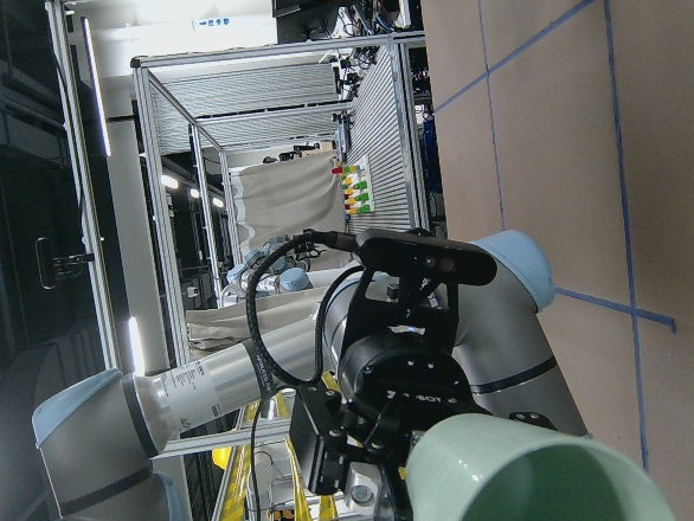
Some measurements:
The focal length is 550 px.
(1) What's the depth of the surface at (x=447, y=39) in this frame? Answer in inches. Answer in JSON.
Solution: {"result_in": 49.4}
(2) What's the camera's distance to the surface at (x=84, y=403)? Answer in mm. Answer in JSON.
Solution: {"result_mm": 633}
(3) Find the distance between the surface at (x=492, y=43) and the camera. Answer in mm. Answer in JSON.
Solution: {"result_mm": 1011}
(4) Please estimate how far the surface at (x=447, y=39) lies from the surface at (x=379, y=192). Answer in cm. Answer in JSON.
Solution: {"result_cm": 145.9}
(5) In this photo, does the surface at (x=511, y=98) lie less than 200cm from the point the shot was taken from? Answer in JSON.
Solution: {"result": true}
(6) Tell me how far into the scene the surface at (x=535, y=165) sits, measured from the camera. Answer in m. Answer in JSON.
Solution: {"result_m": 0.914}
